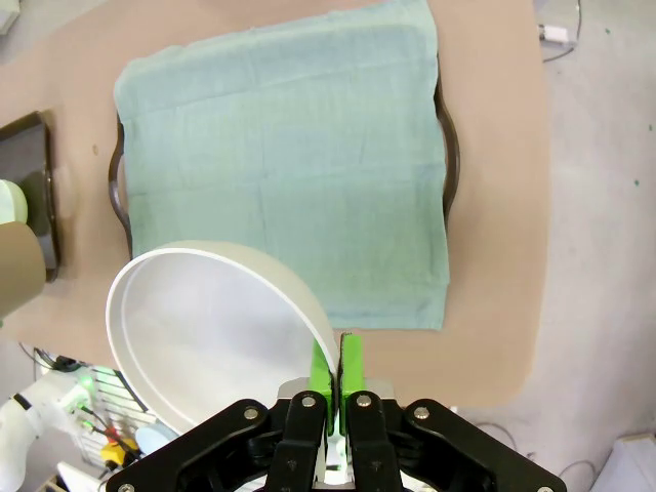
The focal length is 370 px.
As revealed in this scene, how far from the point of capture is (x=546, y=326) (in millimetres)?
1280

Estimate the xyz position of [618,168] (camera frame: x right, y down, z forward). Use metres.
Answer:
(1.098, -0.328, 1.085)

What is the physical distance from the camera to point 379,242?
0.40 meters

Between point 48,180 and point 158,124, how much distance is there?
250mm

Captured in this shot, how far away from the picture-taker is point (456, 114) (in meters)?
0.36

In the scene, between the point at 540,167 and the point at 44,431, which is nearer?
the point at 540,167

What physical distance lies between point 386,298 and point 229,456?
32.9 cm

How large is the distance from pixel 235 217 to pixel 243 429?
35.4 cm

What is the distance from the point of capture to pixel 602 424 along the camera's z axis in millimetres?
1326

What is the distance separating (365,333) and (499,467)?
14.40 inches

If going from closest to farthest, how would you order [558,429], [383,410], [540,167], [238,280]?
1. [383,410]
2. [238,280]
3. [540,167]
4. [558,429]

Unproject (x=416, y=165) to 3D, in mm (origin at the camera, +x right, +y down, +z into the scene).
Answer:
(91, -93, 373)

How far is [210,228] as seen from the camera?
1.425ft

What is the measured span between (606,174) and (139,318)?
1509 millimetres

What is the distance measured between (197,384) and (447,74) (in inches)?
14.53

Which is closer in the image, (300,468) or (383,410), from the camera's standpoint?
(300,468)

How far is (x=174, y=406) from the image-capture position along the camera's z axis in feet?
0.57

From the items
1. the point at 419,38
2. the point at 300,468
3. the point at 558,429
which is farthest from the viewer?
the point at 558,429

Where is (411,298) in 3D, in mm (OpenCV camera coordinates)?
(90, 48, 398)

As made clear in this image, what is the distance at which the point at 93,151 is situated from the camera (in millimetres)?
454

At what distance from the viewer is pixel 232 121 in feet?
1.31

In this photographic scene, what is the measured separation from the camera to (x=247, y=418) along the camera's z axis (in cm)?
9.8

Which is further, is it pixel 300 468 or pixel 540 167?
pixel 540 167
